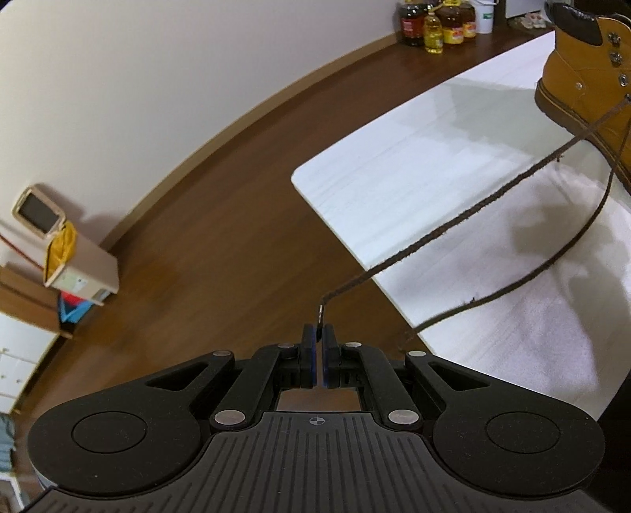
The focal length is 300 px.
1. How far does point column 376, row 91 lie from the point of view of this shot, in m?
Approx. 1.282 meters
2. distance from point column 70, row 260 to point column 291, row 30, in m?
Approx. 1.570 meters
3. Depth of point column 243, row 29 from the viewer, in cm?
Approx. 101.5 centimeters
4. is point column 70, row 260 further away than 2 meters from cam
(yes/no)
No
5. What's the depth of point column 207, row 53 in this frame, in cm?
Approx. 102.7 centimeters
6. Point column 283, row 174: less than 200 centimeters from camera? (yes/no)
Yes
